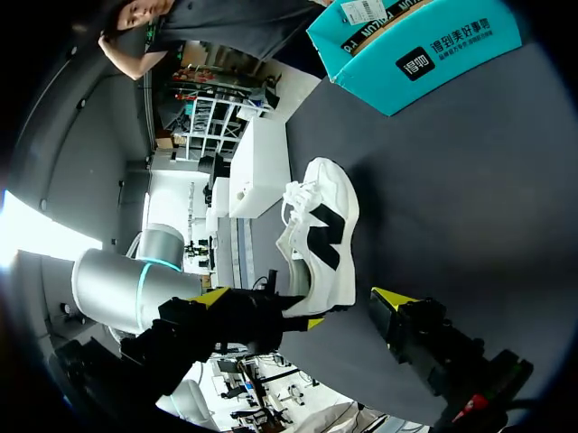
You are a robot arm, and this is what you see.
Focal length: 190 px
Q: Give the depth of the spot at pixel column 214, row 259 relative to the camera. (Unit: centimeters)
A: about 346.8 centimeters
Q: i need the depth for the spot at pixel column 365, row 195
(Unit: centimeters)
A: about 37.8 centimeters
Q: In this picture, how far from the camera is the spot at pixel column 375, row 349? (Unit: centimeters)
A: about 32.2 centimeters
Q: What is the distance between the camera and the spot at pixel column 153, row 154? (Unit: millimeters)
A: about 3778 millimeters
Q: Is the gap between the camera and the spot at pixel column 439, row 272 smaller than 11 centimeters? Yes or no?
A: no
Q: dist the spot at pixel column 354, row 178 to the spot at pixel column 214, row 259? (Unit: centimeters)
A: about 369.5 centimeters
